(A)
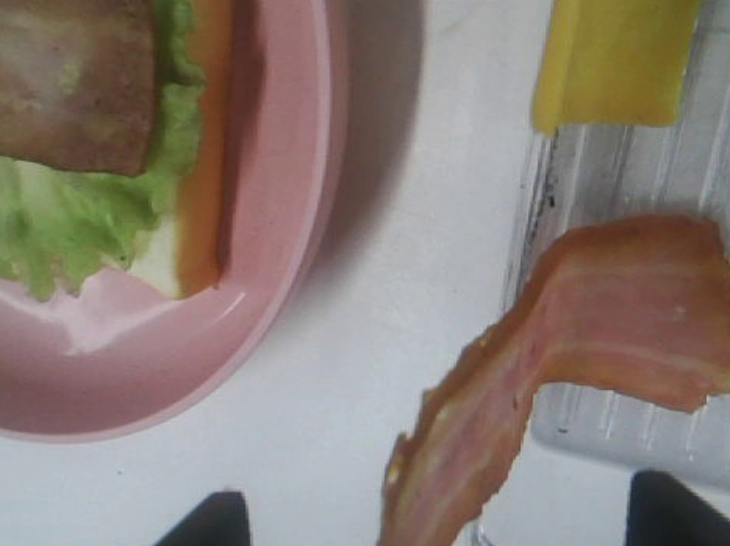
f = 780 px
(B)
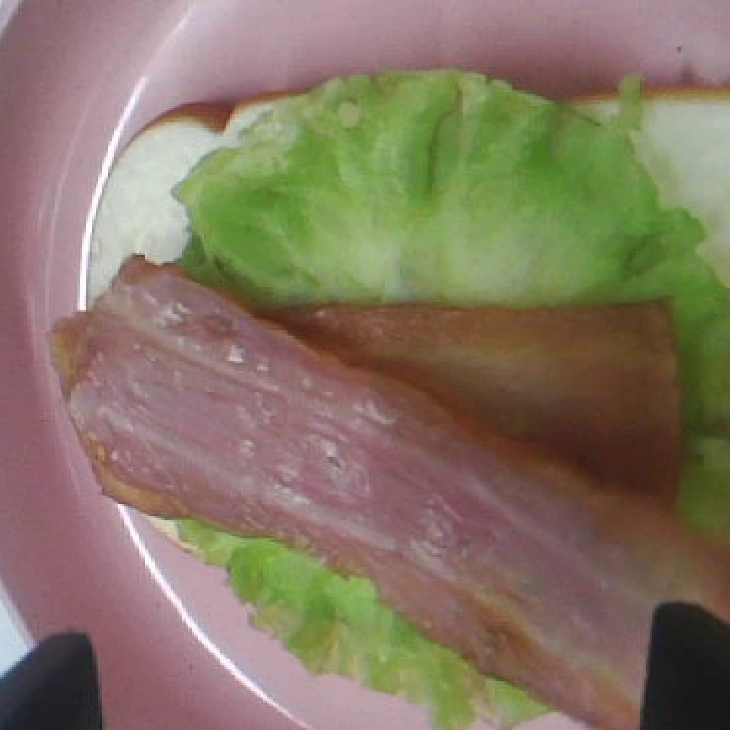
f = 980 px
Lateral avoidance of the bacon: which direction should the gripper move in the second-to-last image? Left
